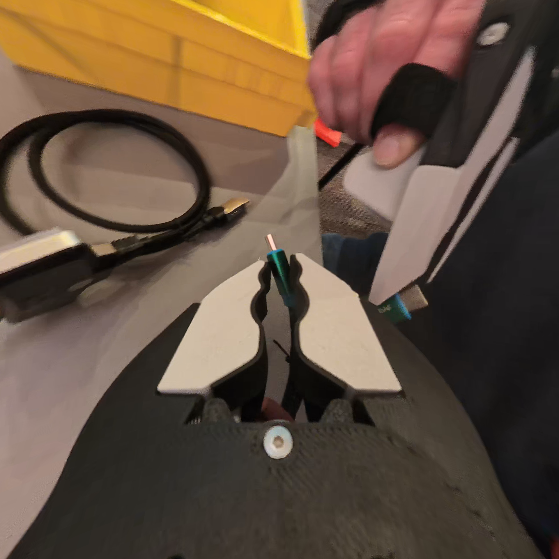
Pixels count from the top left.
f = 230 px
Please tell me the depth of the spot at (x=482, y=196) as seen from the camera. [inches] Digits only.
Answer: 5
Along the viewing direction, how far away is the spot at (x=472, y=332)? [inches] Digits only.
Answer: 8
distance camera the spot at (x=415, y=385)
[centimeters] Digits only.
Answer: 6
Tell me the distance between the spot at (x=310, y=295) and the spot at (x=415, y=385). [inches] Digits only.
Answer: 2
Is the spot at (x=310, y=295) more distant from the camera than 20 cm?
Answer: No.
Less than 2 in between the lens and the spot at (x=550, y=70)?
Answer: No.
